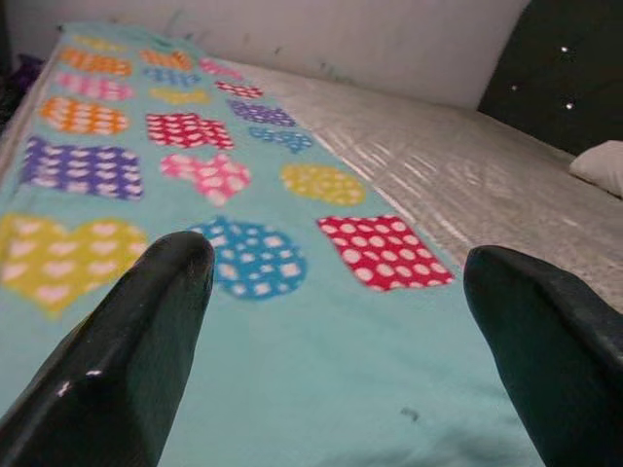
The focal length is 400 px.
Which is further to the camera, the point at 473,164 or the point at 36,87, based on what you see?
the point at 473,164

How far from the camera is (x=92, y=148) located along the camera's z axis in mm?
503

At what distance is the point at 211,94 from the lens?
869mm

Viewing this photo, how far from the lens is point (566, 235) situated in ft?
2.300

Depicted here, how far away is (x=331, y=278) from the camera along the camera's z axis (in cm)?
39.6

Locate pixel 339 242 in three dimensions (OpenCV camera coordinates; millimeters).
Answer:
(29, 13, 462)

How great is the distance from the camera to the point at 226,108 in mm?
815

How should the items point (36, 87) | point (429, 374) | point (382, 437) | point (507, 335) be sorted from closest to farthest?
point (507, 335) → point (382, 437) → point (429, 374) → point (36, 87)

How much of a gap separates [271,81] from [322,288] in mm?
984

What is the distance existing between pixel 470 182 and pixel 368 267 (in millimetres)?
506

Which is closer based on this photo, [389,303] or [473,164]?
[389,303]

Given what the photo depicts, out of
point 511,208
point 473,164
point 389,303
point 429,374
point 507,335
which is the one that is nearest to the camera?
point 507,335

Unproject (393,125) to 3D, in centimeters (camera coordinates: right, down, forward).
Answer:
(22.5, -30.0, 111.5)

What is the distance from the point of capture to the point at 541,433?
7.3 cm

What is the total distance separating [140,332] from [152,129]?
2.033 feet

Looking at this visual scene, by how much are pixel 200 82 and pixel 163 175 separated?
0.524m

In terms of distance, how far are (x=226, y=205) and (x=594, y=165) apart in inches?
47.02

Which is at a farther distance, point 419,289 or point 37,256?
point 419,289

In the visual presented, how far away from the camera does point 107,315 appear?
63mm

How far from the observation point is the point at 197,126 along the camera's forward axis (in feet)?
2.186

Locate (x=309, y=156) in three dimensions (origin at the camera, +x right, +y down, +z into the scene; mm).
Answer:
(-9, -134, 697)

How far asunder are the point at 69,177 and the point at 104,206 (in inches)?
2.74

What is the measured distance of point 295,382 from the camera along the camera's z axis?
27.3 cm
